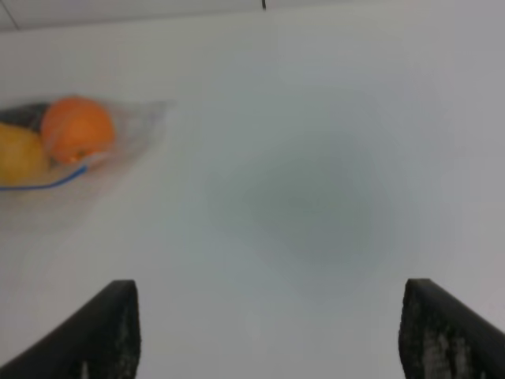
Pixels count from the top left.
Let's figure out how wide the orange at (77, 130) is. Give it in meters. Looks like 0.073 m.
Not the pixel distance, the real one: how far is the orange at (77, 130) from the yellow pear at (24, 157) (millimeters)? Close to 66 mm.
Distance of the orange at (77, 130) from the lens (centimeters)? Somewhere near 50.4 cm.
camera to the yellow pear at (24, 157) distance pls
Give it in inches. 20.1 in.
